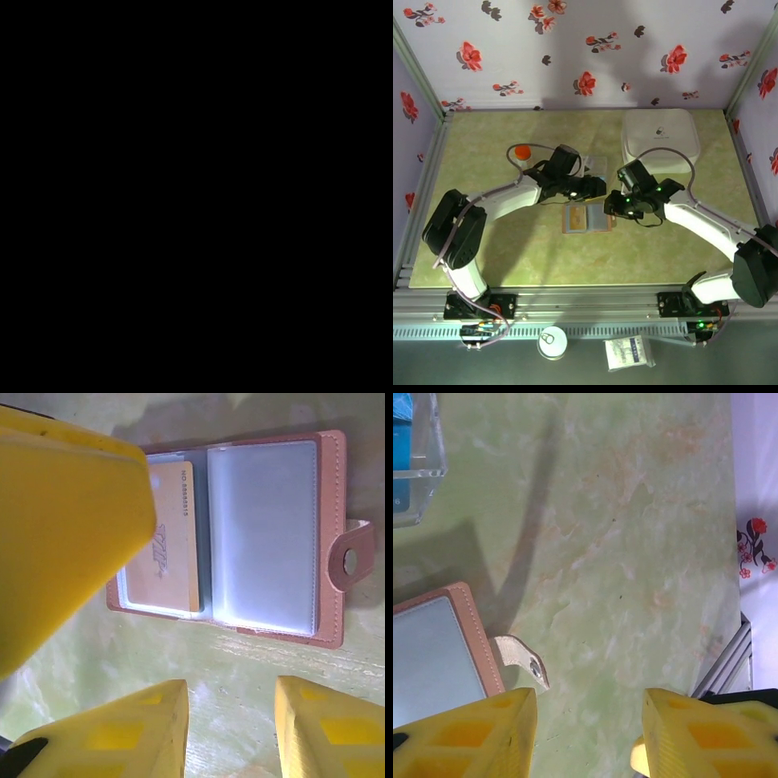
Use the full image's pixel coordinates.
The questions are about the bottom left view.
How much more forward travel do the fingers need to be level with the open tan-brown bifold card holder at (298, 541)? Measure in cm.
~9.6 cm
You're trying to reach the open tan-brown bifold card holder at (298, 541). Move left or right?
right
